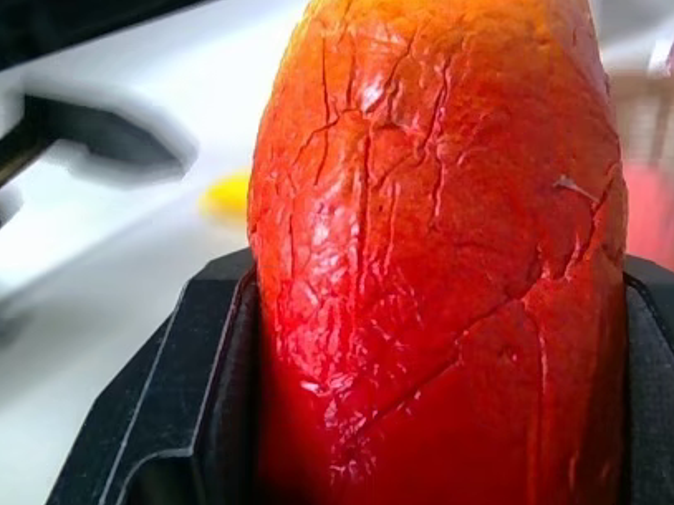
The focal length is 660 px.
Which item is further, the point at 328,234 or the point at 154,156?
the point at 154,156

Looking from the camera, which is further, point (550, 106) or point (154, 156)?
point (154, 156)

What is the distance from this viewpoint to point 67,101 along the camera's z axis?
203 millimetres

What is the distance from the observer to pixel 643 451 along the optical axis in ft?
0.219

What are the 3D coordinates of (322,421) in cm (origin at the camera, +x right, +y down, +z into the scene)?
(-0.1, 1.7, 6.5)

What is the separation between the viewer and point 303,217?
7.1 cm

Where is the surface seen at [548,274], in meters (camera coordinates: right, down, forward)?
(0.022, 0.002, 0.066)

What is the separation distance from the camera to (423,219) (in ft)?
0.218

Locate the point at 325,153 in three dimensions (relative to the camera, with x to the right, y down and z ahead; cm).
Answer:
(-0.1, -1.1, 7.2)

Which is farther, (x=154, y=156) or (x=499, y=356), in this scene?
(x=154, y=156)

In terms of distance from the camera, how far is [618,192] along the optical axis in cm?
7.3

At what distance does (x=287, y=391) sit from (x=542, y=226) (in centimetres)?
3.2

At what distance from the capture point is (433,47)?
0.240 ft

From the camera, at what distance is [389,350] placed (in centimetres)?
6.4

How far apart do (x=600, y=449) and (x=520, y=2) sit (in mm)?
53

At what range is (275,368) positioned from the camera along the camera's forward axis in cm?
7.0

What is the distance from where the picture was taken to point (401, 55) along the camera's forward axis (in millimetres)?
73

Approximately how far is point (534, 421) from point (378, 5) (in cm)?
5.0

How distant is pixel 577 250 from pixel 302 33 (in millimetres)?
44
